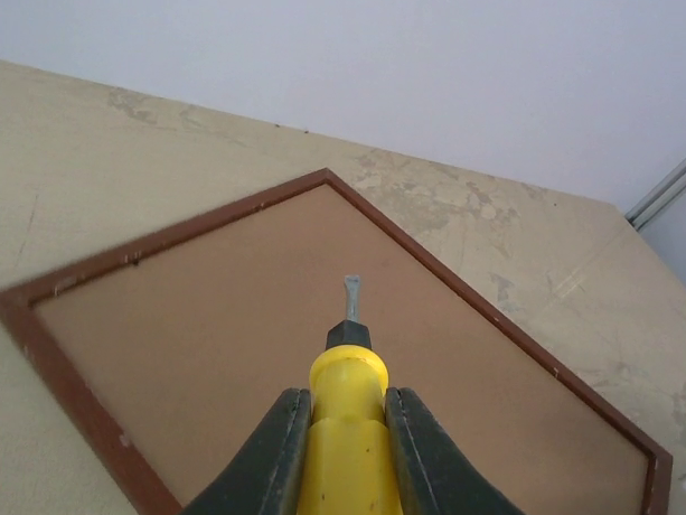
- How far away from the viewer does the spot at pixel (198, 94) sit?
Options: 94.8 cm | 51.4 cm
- 51.4 cm
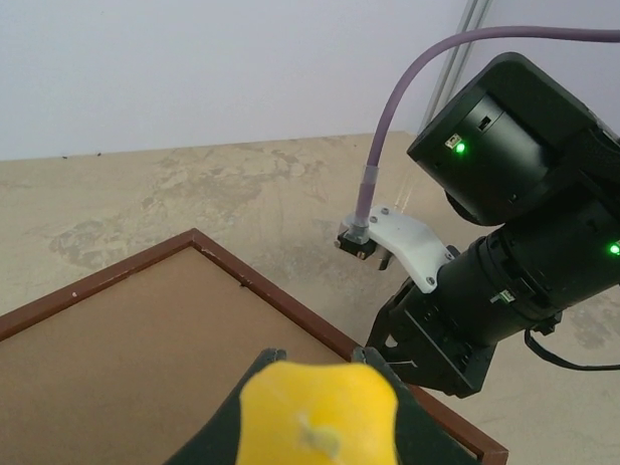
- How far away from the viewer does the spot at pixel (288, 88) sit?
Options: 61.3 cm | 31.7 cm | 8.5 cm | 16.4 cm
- 61.3 cm
